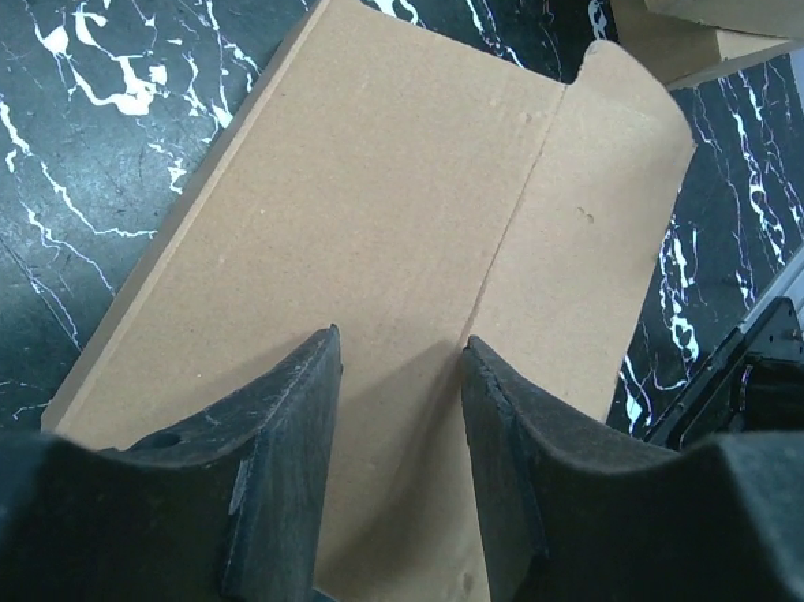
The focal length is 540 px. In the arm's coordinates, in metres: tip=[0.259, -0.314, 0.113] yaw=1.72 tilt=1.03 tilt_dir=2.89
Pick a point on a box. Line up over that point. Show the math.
Box: pixel (406, 189)
Spot straight below the gripper: (388, 344)
Gap right in the image ≈ 0.011 m
Gap up in the image ≈ 0.048 m
Image right, in the arm's axes = (cos(yaw), sin(yaw)) = (cos(1.72), sin(1.72)) = (-0.149, 0.989)
Image up, in the arm's axes = (-sin(yaw), cos(yaw)) = (-0.989, -0.149)
Move = gap right × image right + gap up × image up = 0.011 × (-0.149, 0.989) + 0.048 × (-0.989, -0.149) = (-0.049, 0.004) m
Goal = tip + move = (0.259, -0.314) + (-0.049, 0.004) = (0.210, -0.310) m
Distance to move = √((-0.049)² + 0.004²) = 0.049 m
Lined up before the move (within 0.02 m)? 0.049 ≥ 0.02, so no
